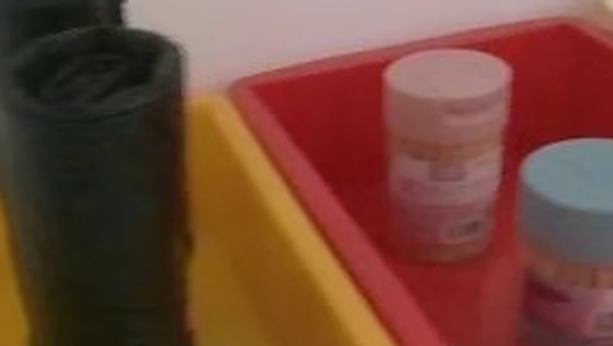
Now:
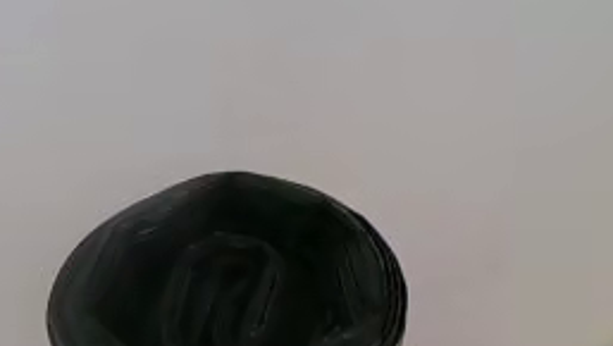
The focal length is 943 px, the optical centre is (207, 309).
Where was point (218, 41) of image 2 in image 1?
out of view
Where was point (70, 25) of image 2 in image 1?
out of view
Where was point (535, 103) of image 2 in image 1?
out of view
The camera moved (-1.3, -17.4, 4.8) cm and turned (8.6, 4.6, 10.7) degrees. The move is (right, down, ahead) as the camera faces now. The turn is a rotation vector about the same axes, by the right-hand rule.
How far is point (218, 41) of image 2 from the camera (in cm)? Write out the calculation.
Same point in image 1: out of view, so can't triangulate
Depth ≈ 33.3 cm
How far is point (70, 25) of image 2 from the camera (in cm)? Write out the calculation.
Same point in image 1: out of view, so can't triangulate
Depth ≈ 30.7 cm
